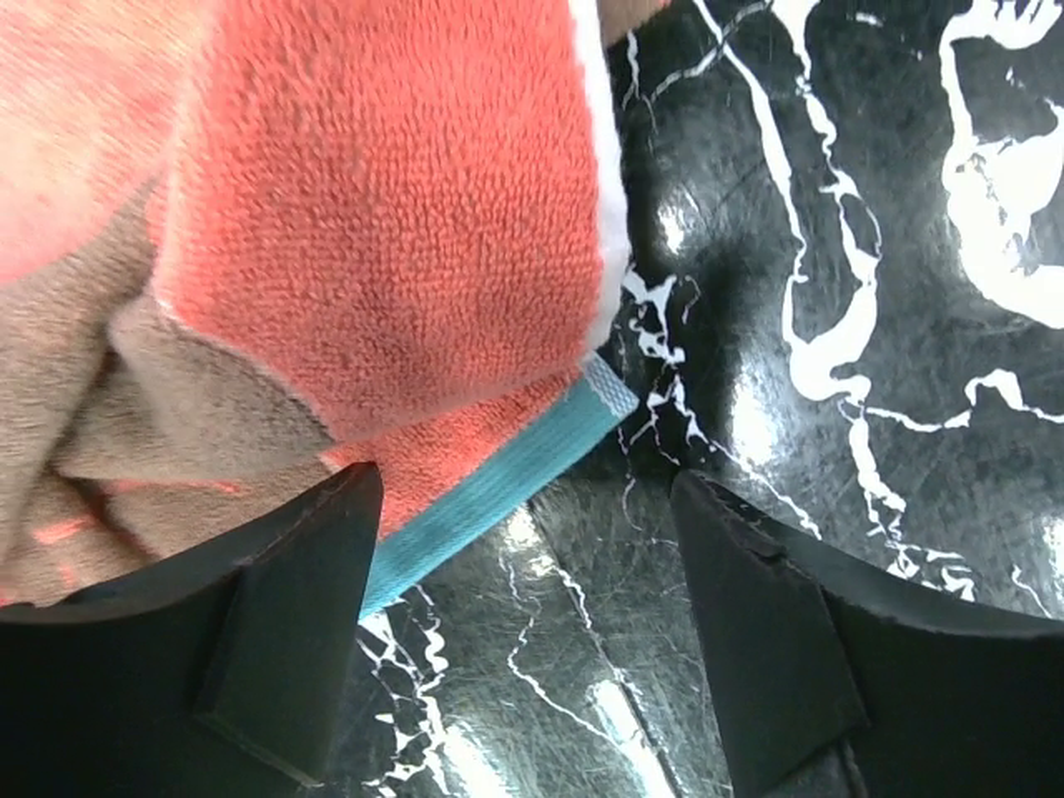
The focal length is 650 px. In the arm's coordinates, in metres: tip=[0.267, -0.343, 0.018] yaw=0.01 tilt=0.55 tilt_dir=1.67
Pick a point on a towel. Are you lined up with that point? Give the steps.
Towel: pixel (311, 233)
Going straight down, the gripper lands at: (526, 489)
Error right in the picture ≈ -0.026 m
Error up in the picture ≈ 0.059 m
Picture right, in the arm's axes = (cos(yaw), sin(yaw)) = (cos(0.01), sin(0.01)) = (1.000, 0.010)
Picture up, in the arm's axes = (-sin(yaw), cos(yaw)) = (-0.010, 1.000)
Move = error right × picture right + error up × picture up = -0.026 × (1.000, 0.010) + 0.059 × (-0.010, 1.000) = (-0.027, 0.059) m
Goal = tip + move = (0.267, -0.343) + (-0.027, 0.059) = (0.240, -0.284) m
Distance to move = √((-0.027)² + 0.059²) = 0.065 m
Lined up (within 0.02 m)? 0.065 ≥ 0.02, so no
